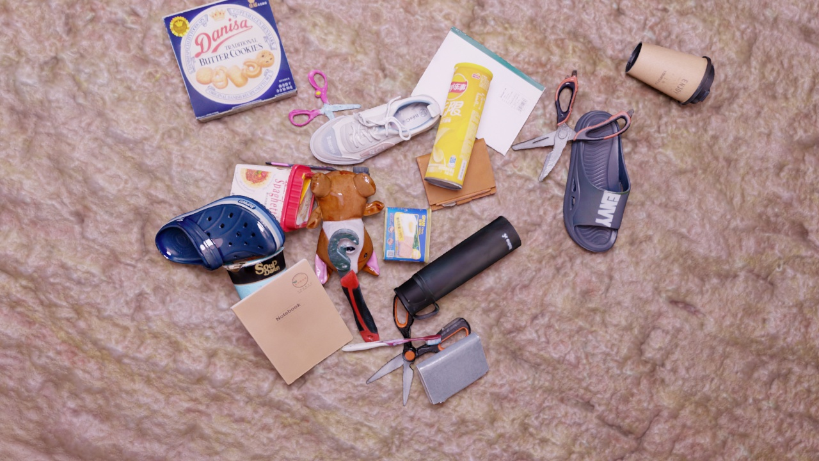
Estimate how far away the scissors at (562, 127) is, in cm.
108.1
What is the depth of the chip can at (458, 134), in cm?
103.2
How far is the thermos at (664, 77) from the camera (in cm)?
108.3
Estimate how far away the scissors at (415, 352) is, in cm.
111.8
